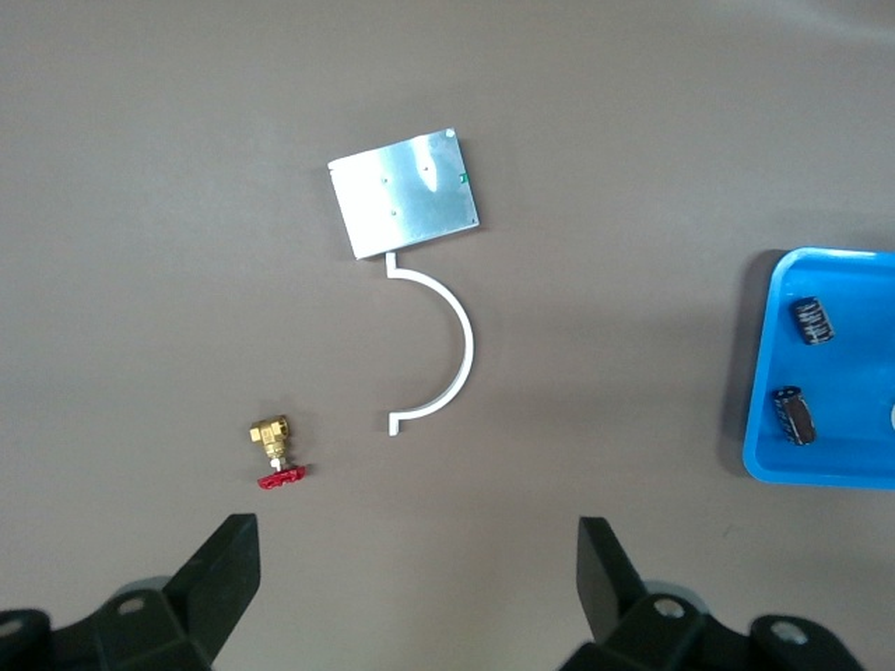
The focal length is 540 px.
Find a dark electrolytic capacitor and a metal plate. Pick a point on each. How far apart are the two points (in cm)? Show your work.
Dark electrolytic capacitor: pixel (793, 413), depth ≈ 59.3 cm
Metal plate: pixel (406, 195), depth ≈ 54.1 cm
Difference in the image plane ≈ 47.9 cm
Depth difference = 59.3 − 54.1 = 5.2 cm
Straight-line distance = √(difference in the image plane² + depth difference²) = √(47.9² + 5.2²) = 48.2 cm
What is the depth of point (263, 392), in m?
0.606
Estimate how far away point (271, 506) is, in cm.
62.6
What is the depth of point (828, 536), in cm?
65.1
